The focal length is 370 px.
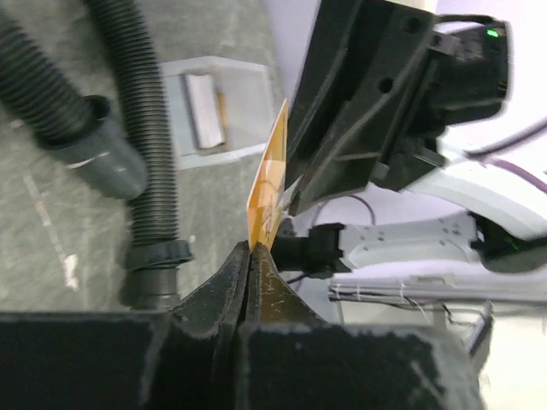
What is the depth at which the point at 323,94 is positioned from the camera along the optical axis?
187mm

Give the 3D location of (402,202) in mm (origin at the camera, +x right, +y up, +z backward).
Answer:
(293, 5, -843)

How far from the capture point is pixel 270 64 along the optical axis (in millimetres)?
748

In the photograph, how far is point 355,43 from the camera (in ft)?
0.64

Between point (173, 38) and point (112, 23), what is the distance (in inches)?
5.37

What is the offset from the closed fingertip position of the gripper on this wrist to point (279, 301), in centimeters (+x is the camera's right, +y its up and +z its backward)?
(1.0, -0.4, 6.2)

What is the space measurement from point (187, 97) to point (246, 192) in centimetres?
24.4

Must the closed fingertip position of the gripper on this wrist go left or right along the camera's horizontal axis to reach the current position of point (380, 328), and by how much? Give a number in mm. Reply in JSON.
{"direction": "right", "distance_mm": 18}

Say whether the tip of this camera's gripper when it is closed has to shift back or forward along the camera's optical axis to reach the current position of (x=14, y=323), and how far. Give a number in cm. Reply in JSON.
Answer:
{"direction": "back", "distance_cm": 11.5}

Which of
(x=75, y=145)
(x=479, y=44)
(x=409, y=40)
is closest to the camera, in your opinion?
(x=409, y=40)

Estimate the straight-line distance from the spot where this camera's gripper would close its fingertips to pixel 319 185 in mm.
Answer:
59

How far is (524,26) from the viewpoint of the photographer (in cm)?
65.1

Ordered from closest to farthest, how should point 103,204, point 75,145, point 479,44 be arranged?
point 479,44
point 75,145
point 103,204

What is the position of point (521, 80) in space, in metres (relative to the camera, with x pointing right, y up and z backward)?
(0.456, 0.229, -0.679)

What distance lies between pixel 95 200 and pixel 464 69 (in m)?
0.33

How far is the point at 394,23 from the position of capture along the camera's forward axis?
0.18m

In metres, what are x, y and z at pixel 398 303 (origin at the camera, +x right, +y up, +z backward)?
(0.315, -0.249, -0.929)

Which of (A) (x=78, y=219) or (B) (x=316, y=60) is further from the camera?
(A) (x=78, y=219)

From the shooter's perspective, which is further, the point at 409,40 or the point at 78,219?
the point at 78,219

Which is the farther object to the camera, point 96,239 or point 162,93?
point 162,93

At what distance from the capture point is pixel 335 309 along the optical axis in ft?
3.39

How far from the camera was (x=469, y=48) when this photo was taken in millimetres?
247

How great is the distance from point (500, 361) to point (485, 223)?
55.4 centimetres

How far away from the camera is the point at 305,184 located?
17.8cm

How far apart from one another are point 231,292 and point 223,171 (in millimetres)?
485

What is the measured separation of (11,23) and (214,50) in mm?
344

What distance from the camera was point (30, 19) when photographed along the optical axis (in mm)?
310
